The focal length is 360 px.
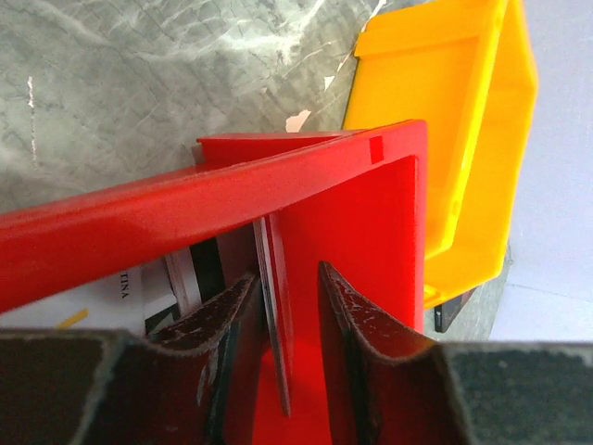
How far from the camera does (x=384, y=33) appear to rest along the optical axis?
199mm

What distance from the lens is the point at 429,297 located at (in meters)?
0.248

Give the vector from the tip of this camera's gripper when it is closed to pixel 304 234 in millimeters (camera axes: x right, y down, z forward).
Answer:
(3, -14, 20)

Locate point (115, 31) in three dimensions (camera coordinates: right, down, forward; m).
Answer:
(-0.059, -0.063, 0.117)

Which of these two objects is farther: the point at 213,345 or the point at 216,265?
the point at 216,265

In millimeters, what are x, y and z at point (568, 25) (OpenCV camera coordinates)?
(251, -184, 331)

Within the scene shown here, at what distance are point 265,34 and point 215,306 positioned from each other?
0.417ft

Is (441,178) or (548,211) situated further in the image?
(548,211)

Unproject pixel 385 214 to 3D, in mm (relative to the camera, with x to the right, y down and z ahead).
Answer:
(35, -4, 140)

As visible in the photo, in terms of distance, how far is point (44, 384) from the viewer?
0.031 m

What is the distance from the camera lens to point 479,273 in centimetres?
24.1

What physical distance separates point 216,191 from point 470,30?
0.157m

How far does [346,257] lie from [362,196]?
0.030 meters

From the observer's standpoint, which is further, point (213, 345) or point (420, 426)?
point (213, 345)

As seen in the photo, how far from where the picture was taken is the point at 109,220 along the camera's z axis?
6.1 cm

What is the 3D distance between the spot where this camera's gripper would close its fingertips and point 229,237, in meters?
0.033

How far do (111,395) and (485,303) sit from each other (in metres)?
0.640

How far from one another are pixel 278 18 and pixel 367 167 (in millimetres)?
100

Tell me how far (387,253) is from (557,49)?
0.353 metres

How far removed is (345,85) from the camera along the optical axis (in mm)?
213

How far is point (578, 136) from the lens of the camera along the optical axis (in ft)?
1.360

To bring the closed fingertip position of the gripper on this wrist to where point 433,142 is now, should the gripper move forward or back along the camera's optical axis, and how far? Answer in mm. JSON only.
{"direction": "forward", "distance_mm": 19}

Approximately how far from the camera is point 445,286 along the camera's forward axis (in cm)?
25.1

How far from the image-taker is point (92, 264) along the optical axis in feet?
0.199

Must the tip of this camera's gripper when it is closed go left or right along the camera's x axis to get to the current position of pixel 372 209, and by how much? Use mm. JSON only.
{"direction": "right", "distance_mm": 29}

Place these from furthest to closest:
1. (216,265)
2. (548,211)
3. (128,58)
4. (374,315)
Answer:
1. (548,211)
2. (216,265)
3. (128,58)
4. (374,315)

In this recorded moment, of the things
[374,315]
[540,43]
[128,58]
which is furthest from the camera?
[540,43]
